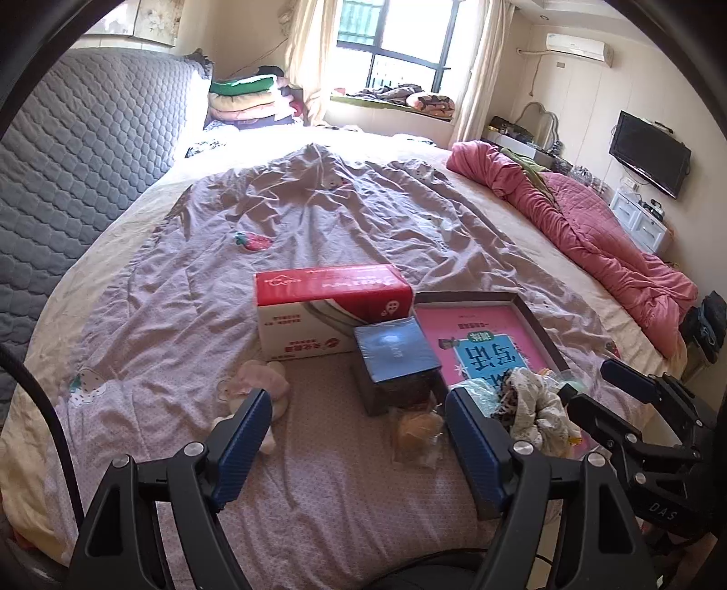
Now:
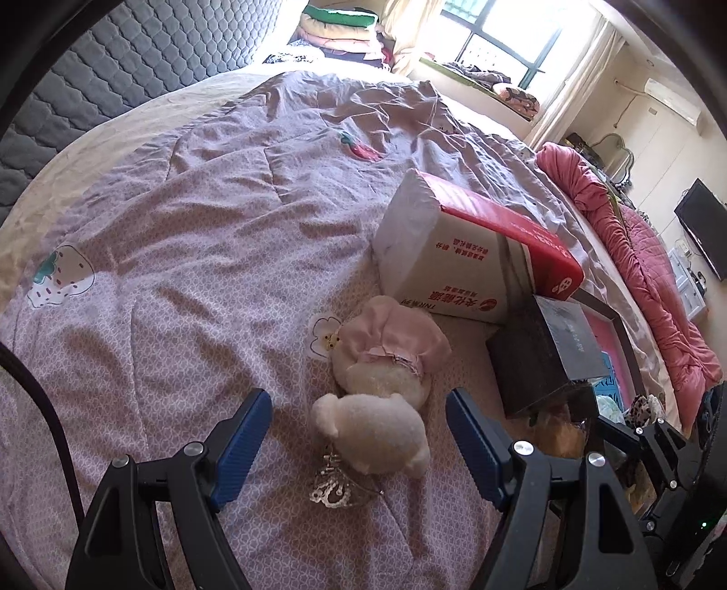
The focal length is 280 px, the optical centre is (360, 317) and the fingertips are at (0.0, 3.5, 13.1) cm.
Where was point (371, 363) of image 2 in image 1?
[238, 398]
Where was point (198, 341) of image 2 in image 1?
[164, 405]
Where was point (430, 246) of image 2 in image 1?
[262, 326]
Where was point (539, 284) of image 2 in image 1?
[364, 316]
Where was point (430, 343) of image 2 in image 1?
[269, 382]
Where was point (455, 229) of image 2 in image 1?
[271, 312]
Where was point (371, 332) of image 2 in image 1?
[238, 383]
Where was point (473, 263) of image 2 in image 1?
[296, 325]
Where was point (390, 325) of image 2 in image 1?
[247, 377]
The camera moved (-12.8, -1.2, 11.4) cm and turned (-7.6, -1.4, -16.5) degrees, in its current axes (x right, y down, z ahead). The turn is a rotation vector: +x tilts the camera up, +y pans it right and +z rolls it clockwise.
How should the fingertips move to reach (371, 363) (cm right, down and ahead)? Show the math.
Same point in image 1: (238, 398)
Lens distortion: too large to triangulate
Depth by eye ≈ 13.1 cm
Right of the camera = (x − centre x) × depth ÷ focal length = (371 − 360) × 13.1 ÷ 280 = 0.5 cm
Down from the camera = (y − centre y) × depth ÷ focal length = (363 − 317) × 13.1 ÷ 280 = 2.2 cm
Offset = (right, down, depth) − fingertips = (0.5, 2.2, 13.1) − (0.0, 3.5, 13.1) = (0.5, -1.3, 0.0) cm
Between the fingers? maybe
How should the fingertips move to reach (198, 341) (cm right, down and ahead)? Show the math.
Same point in image 1: (164, 405)
Lens distortion: too large to triangulate
Depth by eye ≈ 12.7 cm
Right of the camera ≈ -8.4 cm
Down from the camera ≈ 1.2 cm
Offset = (right, down, depth) − fingertips = (-8.4, 1.2, 12.7) − (0.0, 3.5, 13.1) = (-8.4, -2.3, -0.4) cm
Between the fingers? no
